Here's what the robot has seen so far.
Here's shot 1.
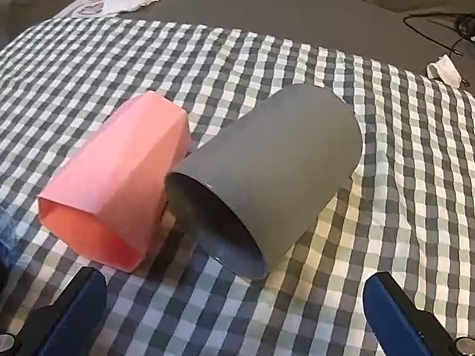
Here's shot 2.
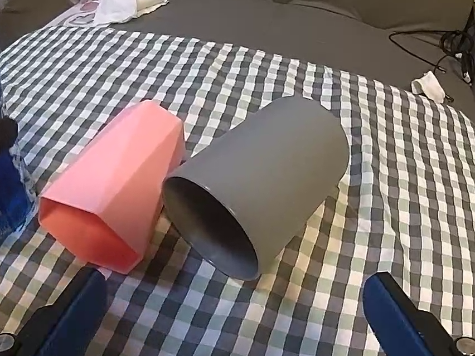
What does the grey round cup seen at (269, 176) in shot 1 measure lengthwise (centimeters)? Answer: 11.5
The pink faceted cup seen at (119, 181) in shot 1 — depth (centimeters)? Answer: 15.6
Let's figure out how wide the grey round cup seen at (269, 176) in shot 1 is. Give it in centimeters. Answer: 6.5
